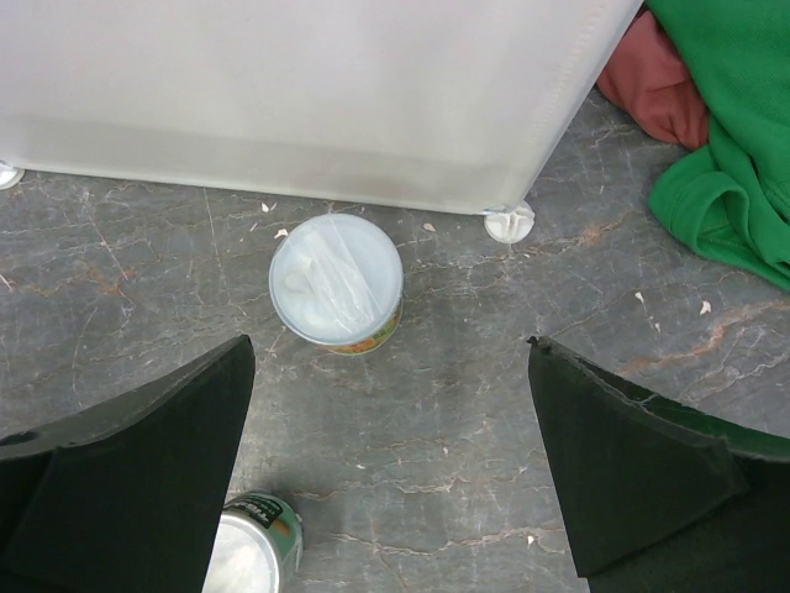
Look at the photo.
From the fingertips, how far forward (along the gripper axis) is the red cloth at (646,79)?
(A) 0.251 meters
(B) 0.805 meters
(C) 0.370 meters
(D) 0.546 meters
(A)
Where does the red cloth at (646,79) sit, left or right, with respect to the gripper?
(A) left
(B) right
(B)
Does the green cloth at (722,200) appear on the right-hand side relative to the gripper?
(A) No
(B) Yes
(B)
would 0.13 meters of forward travel leave the gripper short of the green cloth at (722,200)
(A) Yes
(B) No
(A)
